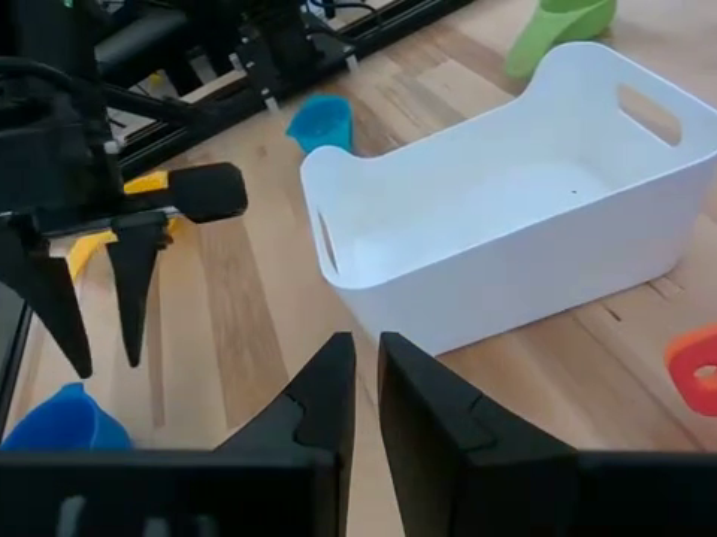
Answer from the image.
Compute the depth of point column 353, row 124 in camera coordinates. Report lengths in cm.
46.0 cm.
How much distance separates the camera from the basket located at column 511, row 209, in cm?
Roughly 34.2 cm.
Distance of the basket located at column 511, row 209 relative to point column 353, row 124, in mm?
My estimate is 188 mm.
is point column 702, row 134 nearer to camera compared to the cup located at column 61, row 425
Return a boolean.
true
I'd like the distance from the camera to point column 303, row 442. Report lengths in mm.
About 58 mm.
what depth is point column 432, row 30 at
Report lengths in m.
0.588 m, roughly.
